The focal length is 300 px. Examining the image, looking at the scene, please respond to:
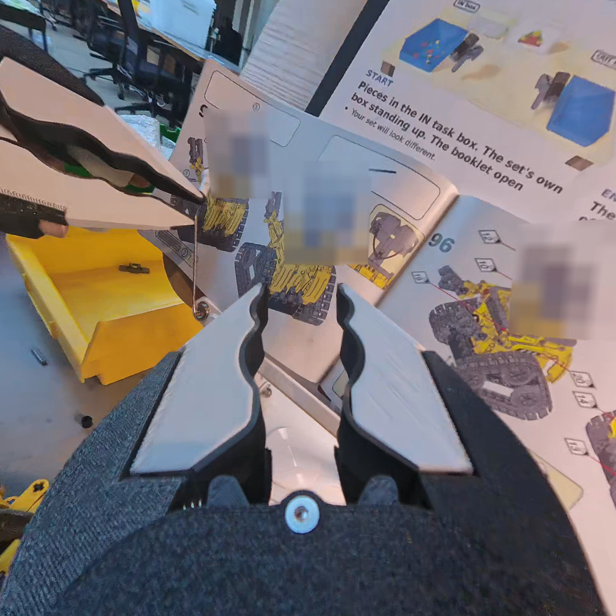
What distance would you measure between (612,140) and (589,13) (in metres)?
0.065

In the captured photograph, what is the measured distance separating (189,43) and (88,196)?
4.220 m

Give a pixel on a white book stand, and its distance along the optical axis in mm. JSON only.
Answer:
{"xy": [296, 453], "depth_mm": 304}

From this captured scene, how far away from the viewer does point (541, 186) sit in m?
0.143

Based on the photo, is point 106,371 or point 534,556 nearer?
point 534,556

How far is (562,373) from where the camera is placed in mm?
127

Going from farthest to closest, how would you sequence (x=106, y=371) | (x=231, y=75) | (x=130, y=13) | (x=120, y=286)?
(x=130, y=13) > (x=120, y=286) > (x=106, y=371) > (x=231, y=75)

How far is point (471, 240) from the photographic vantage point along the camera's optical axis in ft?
0.488

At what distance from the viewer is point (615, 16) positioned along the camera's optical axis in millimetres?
142

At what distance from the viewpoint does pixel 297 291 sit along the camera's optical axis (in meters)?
0.177

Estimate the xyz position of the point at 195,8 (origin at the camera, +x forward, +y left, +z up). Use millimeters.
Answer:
(3185, 1142, 3030)

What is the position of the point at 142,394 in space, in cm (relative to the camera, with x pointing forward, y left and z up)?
(7.8, 4.3, -2.3)

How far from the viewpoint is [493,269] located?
0.469 ft

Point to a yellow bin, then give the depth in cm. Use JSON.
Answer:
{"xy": [100, 307], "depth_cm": 36.6}

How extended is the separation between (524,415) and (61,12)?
674.3 centimetres

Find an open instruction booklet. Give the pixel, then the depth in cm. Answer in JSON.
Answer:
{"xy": [406, 189], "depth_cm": 16.0}

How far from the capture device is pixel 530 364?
13.2 centimetres

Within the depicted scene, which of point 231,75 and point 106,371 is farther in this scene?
point 106,371

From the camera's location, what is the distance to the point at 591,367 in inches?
4.88

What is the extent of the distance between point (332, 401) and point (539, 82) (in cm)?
18.6

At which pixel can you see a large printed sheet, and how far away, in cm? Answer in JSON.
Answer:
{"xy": [473, 118], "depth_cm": 15.9}
